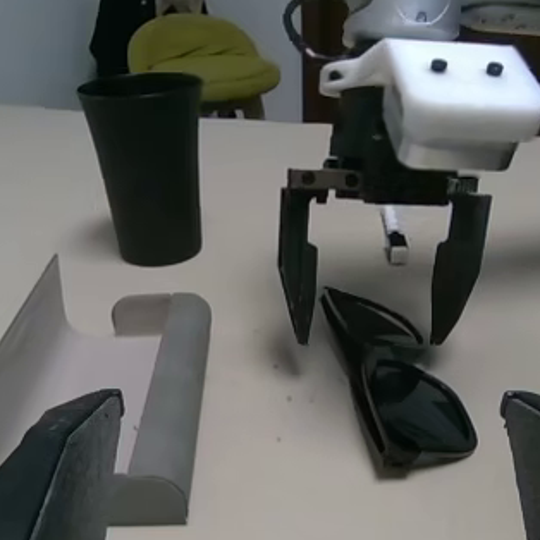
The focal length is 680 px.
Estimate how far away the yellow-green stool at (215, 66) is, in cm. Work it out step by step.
Real size ≈ 36.2 cm
Endpoints: (143, 25), (263, 94)
Size in the image = √((263 - 143)² + (94 - 25)²) = 138 px
Distance from the camera = focal length × real size / size in the image = 680 × 36.2 / 138 = 178.4 cm
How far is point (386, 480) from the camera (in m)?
0.285
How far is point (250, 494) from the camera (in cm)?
28.2
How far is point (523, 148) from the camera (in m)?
0.674
